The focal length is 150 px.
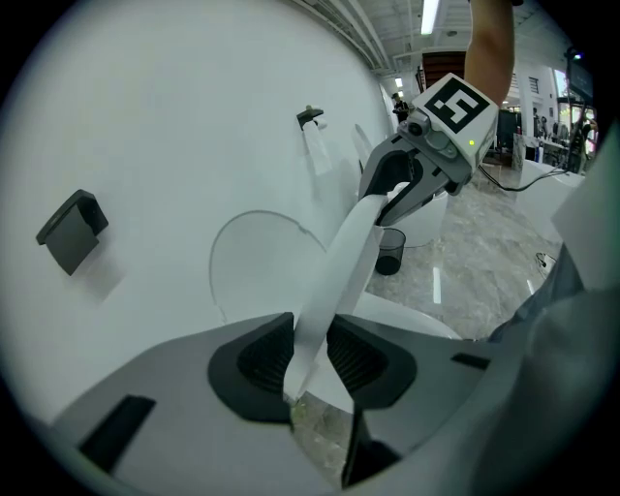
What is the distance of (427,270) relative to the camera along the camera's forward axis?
2.833ft

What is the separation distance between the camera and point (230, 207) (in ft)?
1.635

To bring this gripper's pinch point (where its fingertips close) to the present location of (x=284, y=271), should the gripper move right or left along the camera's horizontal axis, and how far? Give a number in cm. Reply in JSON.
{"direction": "left", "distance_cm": 7.2}

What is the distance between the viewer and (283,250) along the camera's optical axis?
366mm

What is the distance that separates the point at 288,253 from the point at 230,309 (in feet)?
0.628

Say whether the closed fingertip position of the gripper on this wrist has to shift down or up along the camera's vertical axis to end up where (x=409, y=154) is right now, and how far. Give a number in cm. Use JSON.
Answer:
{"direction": "up", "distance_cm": 16.9}

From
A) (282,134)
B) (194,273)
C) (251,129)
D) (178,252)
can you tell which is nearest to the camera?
(178,252)

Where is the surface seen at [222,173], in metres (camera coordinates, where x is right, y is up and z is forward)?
(-0.316, 0.261, 0.453)

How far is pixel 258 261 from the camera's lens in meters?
0.318

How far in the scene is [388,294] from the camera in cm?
86.1

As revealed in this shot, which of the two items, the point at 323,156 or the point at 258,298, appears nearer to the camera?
the point at 258,298

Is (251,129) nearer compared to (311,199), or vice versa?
(251,129)

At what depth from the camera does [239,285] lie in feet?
0.932

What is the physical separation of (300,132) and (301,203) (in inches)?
17.05

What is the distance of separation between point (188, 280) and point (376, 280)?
1076 millimetres

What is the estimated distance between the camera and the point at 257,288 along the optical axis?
31.3cm

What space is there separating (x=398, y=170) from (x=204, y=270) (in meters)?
0.603

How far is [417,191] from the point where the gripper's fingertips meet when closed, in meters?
0.168

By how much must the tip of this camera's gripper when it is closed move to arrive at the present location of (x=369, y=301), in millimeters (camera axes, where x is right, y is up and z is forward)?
(209, -150, 373)

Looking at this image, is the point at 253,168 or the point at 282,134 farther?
the point at 282,134

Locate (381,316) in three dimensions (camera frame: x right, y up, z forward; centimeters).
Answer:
(24.1, -23.8, 43.1)

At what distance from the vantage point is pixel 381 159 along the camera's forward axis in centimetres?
16.7

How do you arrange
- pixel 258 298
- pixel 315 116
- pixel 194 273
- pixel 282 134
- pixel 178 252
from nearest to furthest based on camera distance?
pixel 258 298 < pixel 178 252 < pixel 194 273 < pixel 282 134 < pixel 315 116

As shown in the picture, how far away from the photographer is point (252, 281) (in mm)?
306

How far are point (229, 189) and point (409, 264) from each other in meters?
1.211

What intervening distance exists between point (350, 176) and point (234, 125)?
41.50 inches

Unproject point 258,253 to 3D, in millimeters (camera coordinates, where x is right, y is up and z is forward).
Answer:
(-115, -18, 318)
